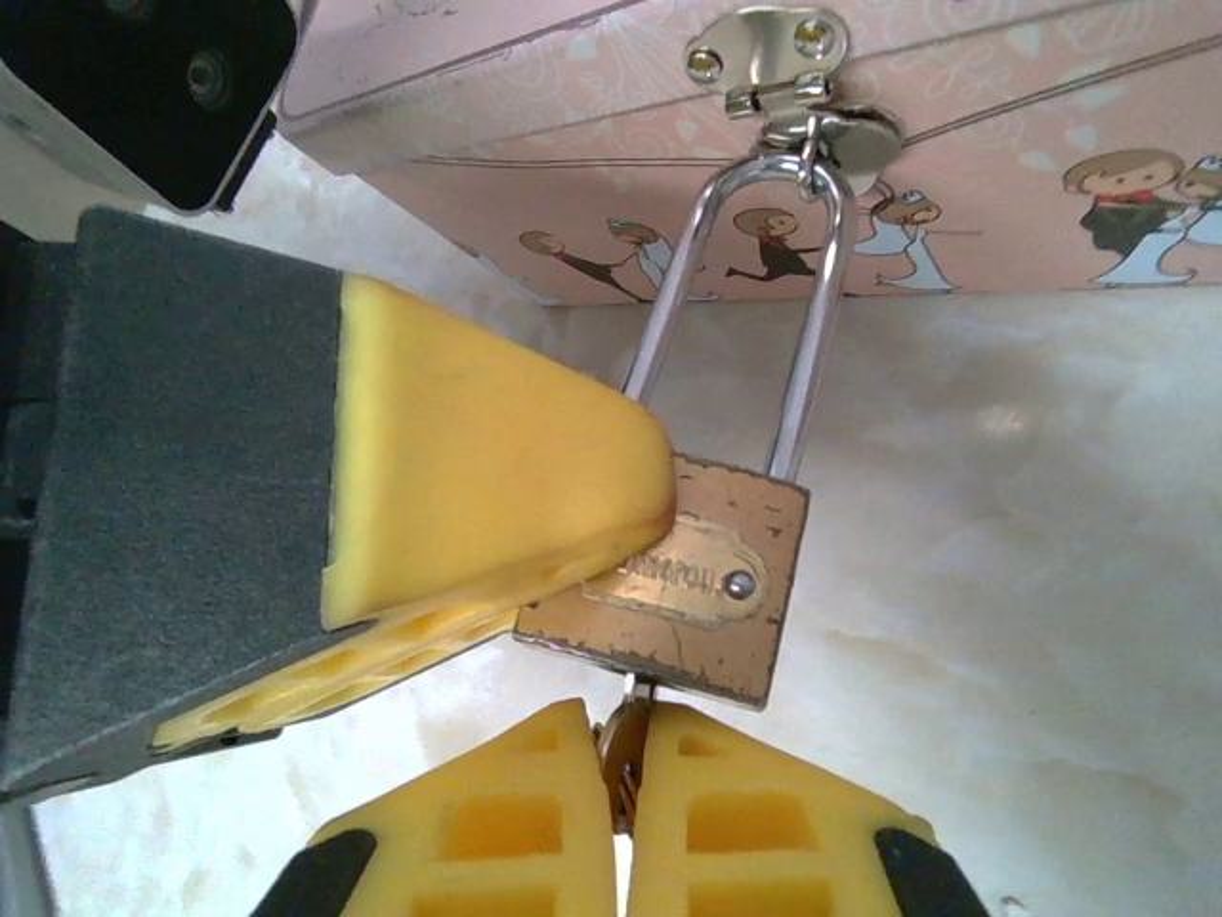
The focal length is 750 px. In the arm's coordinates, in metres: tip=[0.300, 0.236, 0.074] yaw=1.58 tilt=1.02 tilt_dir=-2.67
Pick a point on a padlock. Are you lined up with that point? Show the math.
Padlock: at (669, 595)
Going straight down, the gripper lands at: (811, 766)
Error right in the picture ~ 0.016 m (measured parallel to the ground, though from here the point appears left of the landing spot)
Error up in the picture ~ 0.015 m
Picture right, in the arm's axes = (cos(yaw), sin(yaw)) = (cos(1.58), sin(1.58)) = (-0.009, 1.000)
Picture up, in the arm's axes = (-sin(yaw), cos(yaw)) = (-1.000, -0.009)
Move = error right * picture right + error up * picture up = 0.016 * (-0.009, 1.000) + 0.015 * (-1.000, -0.009) = (-0.015, 0.016) m
Target = tip + move = (0.300, 0.236) + (-0.015, 0.016) = (0.285, 0.252) m
Length of the move = sqrt((-0.015)**2 + 0.016**2) = 0.022 m
Lined up (within 0.02 m)? 0.022 >= 0.02, so no
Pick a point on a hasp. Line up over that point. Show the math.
Hasp: at (783, 79)
Going straight down, the gripper lands at: (811, 766)
Error right in the picture ~ 0.036 m (measured parallel to the ground, though from here the point appears left of the landing spot)
Error up in the picture ~ 0.082 m
Picture right, in the arm's axes = (cos(yaw), sin(yaw)) = (cos(1.58), sin(1.58)) = (-0.009, 1.000)
Picture up, in the arm's axes = (-sin(yaw), cos(yaw)) = (-1.000, -0.009)
Move = error right * picture right + error up * picture up = 0.036 * (-0.009, 1.000) + 0.082 * (-1.000, -0.009) = (-0.082, 0.035) m
Target = tip + move = (0.300, 0.236) + (-0.082, 0.035) = (0.218, 0.271) m
Length of the move = sqrt((-0.082)**2 + 0.035**2) = 0.089 m
Already lined up (within 0.02 m)? 0.089 >= 0.02, so no
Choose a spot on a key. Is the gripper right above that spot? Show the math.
Key: at (621, 717)
Going straight down, the gripper lands at: (811, 766)
Error right in the picture ~ 0.006 m (measured parallel to the ground, though from here the point appears left of the landing spot)
Error up in the picture ~ 0.003 m
Picture right, in the arm's axes = (cos(yaw), sin(yaw)) = (cos(1.58), sin(1.58)) = (-0.009, 1.000)
Picture up, in the arm's axes = (-sin(yaw), cos(yaw)) = (-1.000, -0.009)
Move = error right * picture right + error up * picture up = 0.006 * (-0.009, 1.000) + 0.003 * (-1.000, -0.009) = (-0.003, 0.006) m
Target = tip + move = (0.300, 0.236) + (-0.003, 0.006) = (0.297, 0.242) m
Length of the move = sqrt((-0.003)**2 + 0.006**2) = 0.007 m
Lined up (within 0.02 m)? 0.007 < 0.02, so yes
